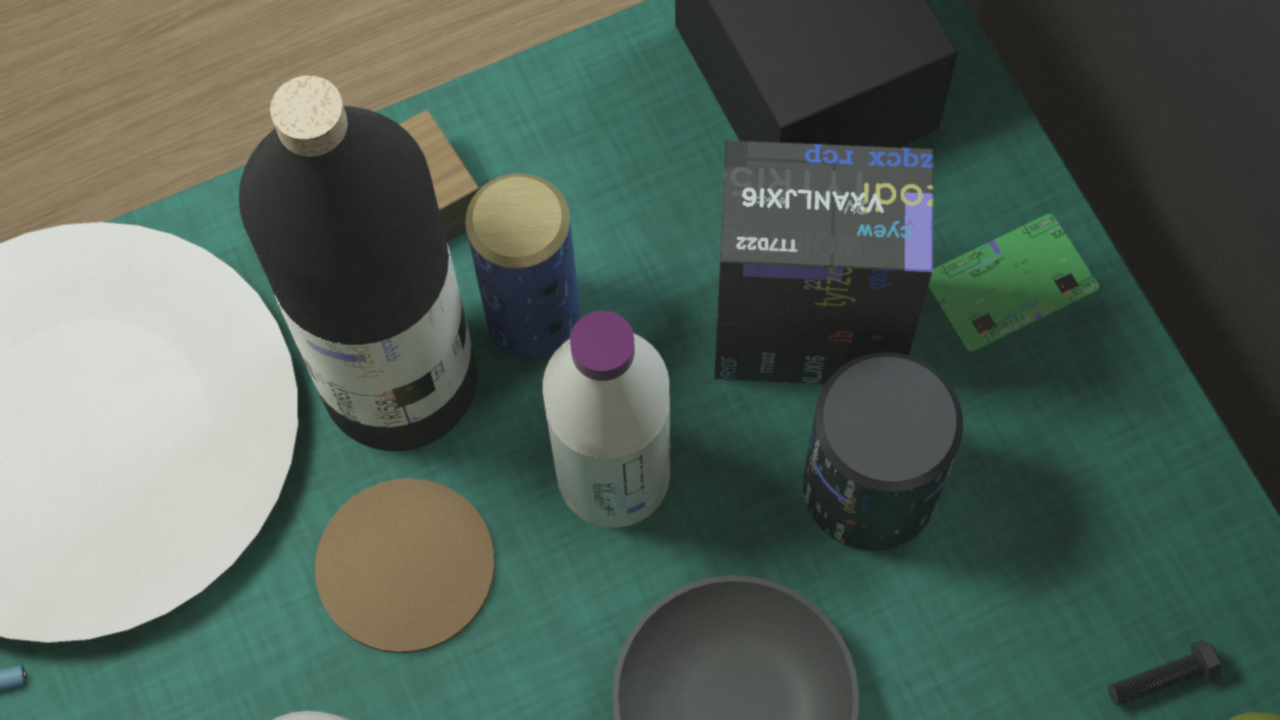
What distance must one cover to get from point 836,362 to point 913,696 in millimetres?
183

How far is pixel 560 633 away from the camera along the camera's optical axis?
1093 mm

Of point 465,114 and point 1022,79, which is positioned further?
point 1022,79

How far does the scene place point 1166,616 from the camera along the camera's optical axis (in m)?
1.091

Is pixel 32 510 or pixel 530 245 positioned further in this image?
pixel 32 510

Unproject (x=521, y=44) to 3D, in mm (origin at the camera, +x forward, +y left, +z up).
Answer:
(2279, 132, 350)

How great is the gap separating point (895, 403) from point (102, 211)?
4.575 ft

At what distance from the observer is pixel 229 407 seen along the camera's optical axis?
3.726 feet

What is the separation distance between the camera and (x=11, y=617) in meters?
1.082

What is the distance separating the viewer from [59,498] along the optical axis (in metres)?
1.122

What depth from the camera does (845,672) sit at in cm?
105.8

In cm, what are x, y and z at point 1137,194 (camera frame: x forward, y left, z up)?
(130.7, -31.7, 10.5)

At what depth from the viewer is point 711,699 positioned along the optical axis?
107.5 centimetres

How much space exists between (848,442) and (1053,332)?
0.650 ft

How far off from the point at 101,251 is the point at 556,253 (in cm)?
29.2

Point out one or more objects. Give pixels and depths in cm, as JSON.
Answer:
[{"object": "box", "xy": [820, 257], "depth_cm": 99.9}, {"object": "bolt", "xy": [1169, 674], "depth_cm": 106.5}]

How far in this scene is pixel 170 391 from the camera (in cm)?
114.4
